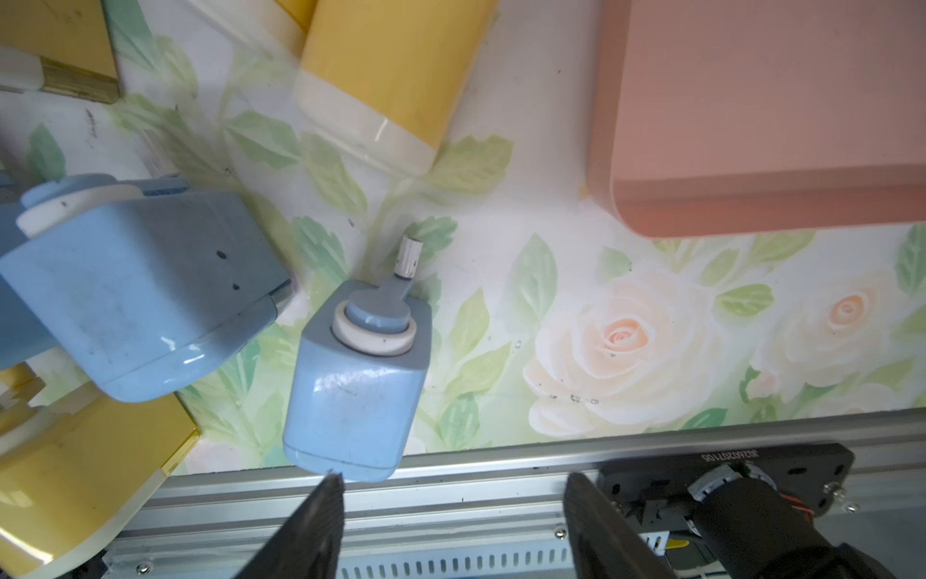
### In gripper-forward terms, how far away is the light blue pencil sharpener at (x=364, y=346) from the tips? (in millimetres)
44 millimeters.

### Distance the end effector must still advance to come level with the yellow sharpener at (x=91, y=451)? (in millimetres)
50 millimeters.

### So is the light blue pencil sharpener at (x=364, y=346) left of the fingers, or right of them?
Left.

### How far to the left or right of where the gripper is pointing is the yellow sharpener at (x=91, y=451)? (in millimetres)
Left 184 millimeters.

